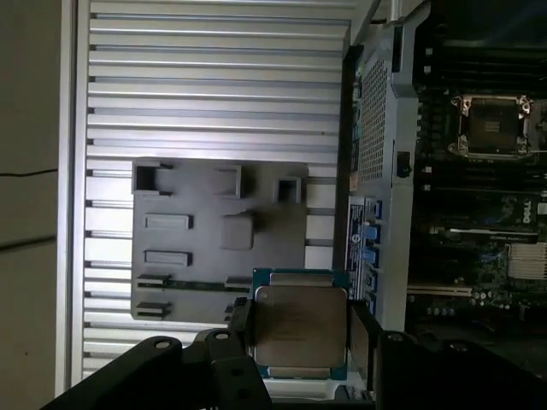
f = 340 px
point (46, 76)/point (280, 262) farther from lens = point (46, 76)
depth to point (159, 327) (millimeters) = 439
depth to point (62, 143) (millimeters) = 430
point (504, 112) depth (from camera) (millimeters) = 398
